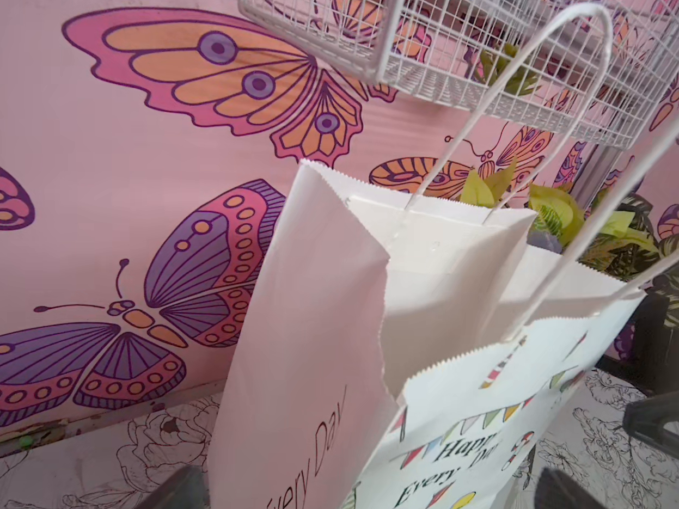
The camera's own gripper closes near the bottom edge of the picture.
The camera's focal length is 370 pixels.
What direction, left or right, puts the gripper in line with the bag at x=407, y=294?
right
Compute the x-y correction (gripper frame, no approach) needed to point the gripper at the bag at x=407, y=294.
right by 0.9in and down by 1.2in
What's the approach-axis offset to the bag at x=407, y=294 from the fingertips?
roughly 6.1in
